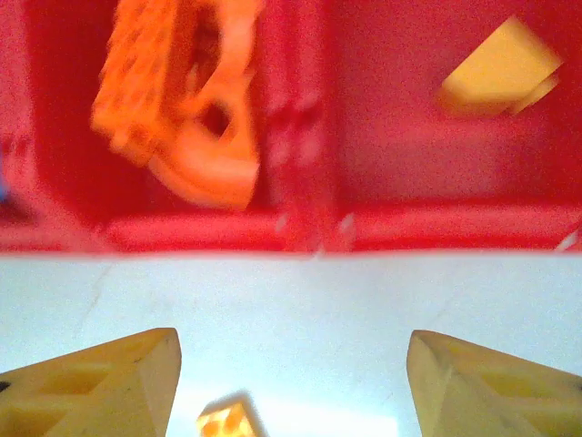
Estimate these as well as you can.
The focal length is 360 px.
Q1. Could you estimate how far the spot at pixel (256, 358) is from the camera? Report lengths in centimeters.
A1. 21.6cm

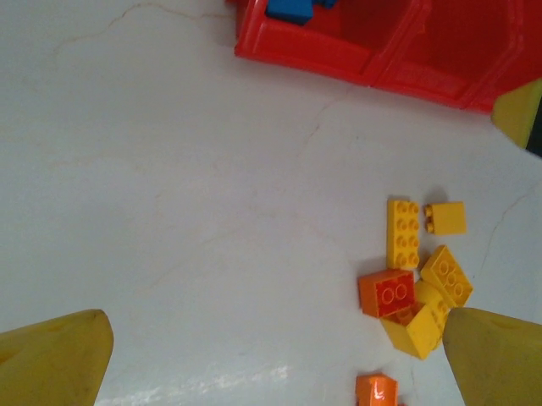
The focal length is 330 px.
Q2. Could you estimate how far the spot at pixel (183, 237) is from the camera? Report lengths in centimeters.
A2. 22.8cm

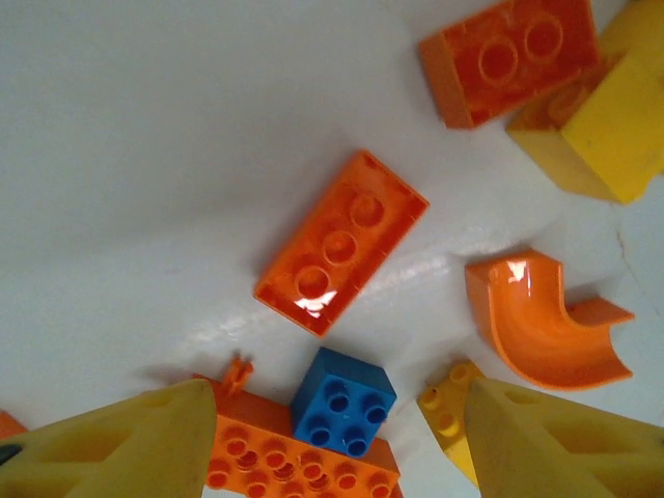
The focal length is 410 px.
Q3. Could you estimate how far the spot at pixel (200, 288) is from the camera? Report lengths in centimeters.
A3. 15.3cm

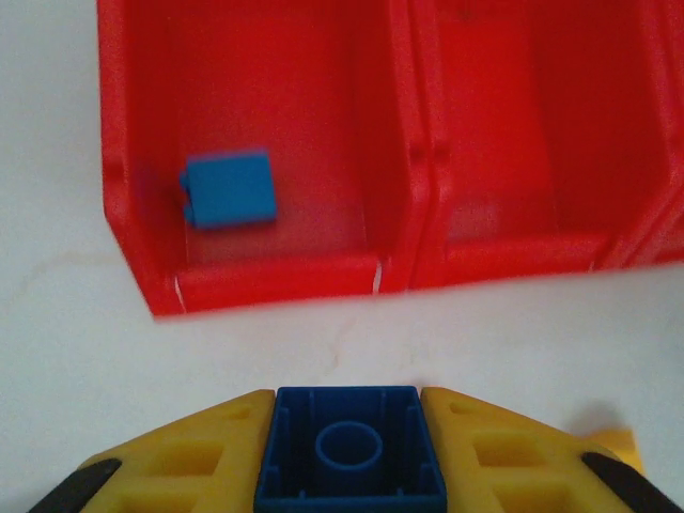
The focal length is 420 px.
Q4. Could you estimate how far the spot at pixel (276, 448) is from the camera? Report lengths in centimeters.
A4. 7.9cm

